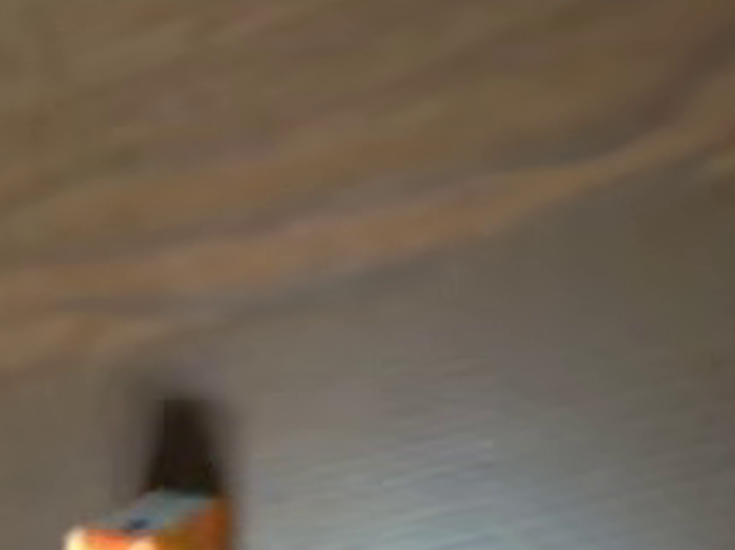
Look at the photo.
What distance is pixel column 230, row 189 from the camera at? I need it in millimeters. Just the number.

325

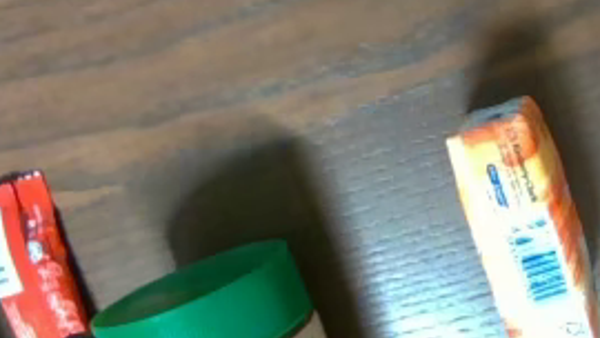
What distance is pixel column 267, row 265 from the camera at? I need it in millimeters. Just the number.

234

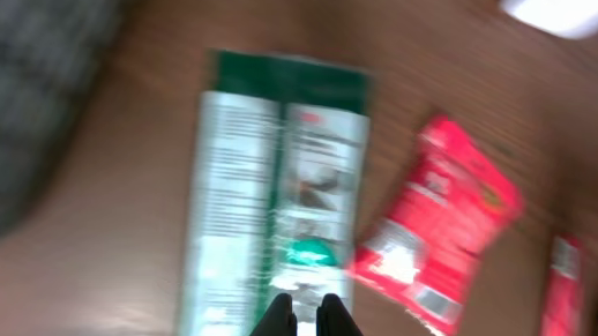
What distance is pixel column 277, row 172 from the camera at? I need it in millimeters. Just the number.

309

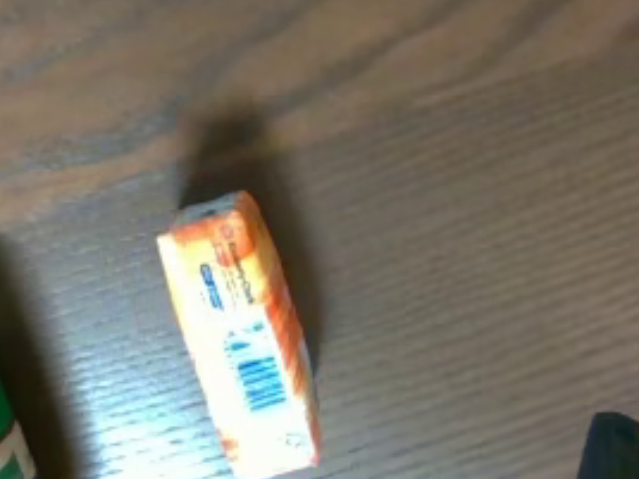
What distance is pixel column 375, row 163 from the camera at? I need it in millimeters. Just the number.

259

